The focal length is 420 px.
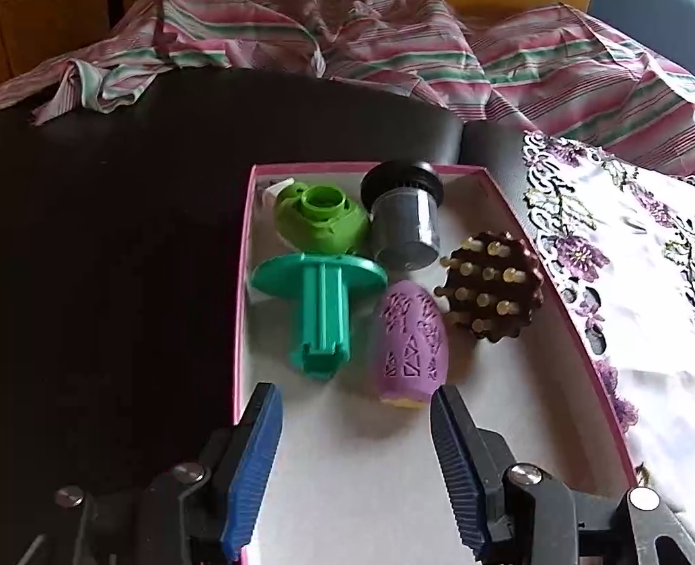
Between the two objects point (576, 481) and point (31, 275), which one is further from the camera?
point (31, 275)

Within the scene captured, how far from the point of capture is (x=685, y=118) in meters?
0.463

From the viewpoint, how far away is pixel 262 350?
0.228 m

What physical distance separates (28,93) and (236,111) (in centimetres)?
41.5

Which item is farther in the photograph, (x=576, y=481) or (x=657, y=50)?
(x=657, y=50)

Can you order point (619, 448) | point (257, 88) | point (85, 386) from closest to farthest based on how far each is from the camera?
1. point (619, 448)
2. point (85, 386)
3. point (257, 88)

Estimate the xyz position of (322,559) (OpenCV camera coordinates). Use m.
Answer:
(-0.012, 0.126, 0.158)

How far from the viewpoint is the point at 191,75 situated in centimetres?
49.6

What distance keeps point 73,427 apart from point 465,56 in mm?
707

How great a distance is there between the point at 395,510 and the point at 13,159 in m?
0.527

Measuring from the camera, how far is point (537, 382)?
0.743ft

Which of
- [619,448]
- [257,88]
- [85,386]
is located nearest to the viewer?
[619,448]

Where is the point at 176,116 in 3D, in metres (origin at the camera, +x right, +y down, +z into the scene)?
(-0.194, -0.188, 0.415)

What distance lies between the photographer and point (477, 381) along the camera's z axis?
0.739ft

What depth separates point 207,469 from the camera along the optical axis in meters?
0.077

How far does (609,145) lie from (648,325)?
1.404ft

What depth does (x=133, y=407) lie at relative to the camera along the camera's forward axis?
0.203 metres

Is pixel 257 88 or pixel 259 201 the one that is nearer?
pixel 259 201

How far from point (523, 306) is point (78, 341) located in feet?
0.896

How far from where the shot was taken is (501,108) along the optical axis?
59.3 centimetres

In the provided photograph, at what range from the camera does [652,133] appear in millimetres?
509

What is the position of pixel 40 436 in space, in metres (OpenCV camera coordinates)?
(-0.180, 0.090, 0.181)

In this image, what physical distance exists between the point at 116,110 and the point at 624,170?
637 millimetres
